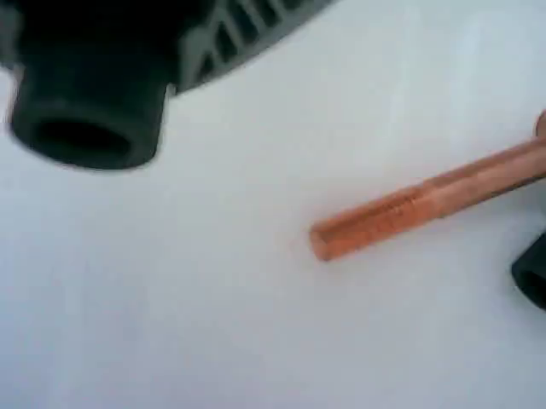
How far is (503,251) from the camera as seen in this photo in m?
0.19

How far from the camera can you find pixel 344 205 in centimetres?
19.9

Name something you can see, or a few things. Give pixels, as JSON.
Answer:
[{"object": "black held sleeve", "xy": [86, 106]}]

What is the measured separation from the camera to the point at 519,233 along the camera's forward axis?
0.19 metres

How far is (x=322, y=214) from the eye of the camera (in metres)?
0.20
